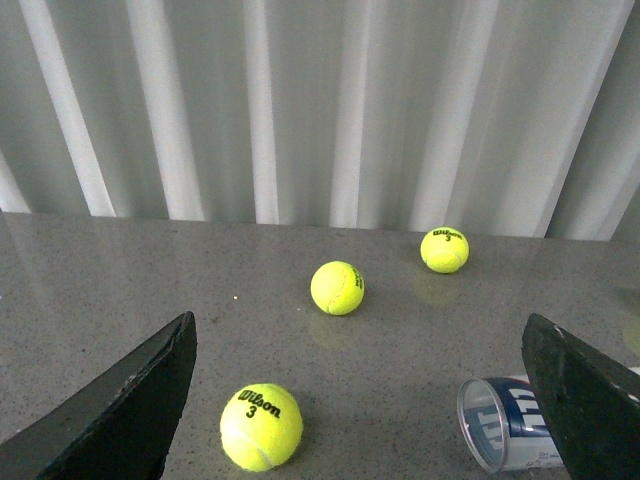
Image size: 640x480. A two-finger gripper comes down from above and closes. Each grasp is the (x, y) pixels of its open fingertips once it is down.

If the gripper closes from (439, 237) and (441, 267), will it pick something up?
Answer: Yes

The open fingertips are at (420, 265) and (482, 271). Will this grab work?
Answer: No

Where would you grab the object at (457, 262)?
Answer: [[415, 248], [473, 252]]

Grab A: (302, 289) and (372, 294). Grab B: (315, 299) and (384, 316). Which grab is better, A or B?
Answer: A

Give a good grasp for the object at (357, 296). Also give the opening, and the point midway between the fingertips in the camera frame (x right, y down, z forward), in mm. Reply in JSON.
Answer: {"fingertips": [[305, 282], [369, 300]], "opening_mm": 85, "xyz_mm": [22, 57, 504]}

